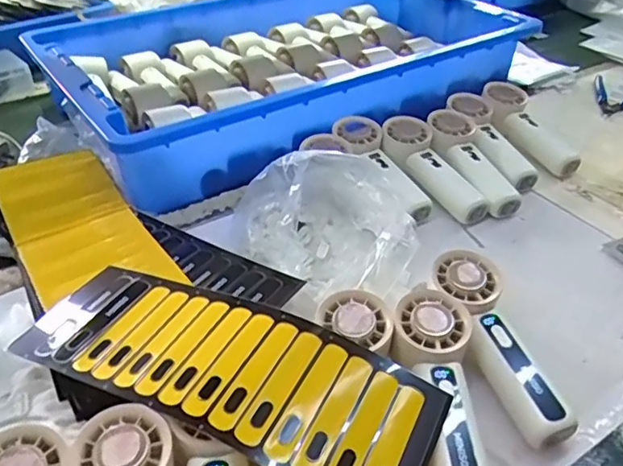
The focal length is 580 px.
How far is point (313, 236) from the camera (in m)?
0.48
